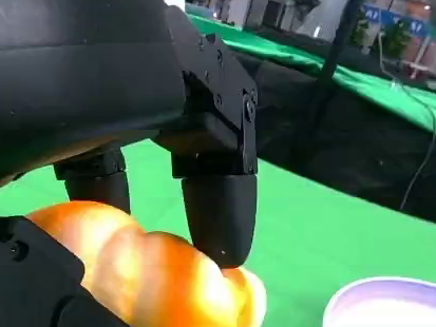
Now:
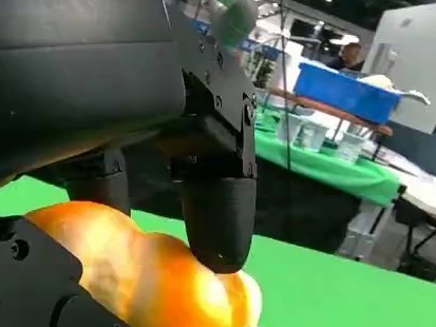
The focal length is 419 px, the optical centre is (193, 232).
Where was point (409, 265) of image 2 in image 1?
out of view
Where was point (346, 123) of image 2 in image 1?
out of view
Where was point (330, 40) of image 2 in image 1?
out of view
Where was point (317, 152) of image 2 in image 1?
out of view
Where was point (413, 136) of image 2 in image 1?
out of view
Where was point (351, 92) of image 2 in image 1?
out of view
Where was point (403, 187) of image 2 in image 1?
out of view
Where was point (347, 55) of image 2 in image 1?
out of view
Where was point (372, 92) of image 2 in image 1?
out of view
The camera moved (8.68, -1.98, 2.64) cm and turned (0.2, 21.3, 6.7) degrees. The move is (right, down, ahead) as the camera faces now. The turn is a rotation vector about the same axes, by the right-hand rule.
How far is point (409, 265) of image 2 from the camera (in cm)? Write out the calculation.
In image 1: out of view, so can't triangulate
Depth: about 277.0 cm
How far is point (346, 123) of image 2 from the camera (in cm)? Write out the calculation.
In image 1: out of view, so can't triangulate
Depth: about 99.3 cm
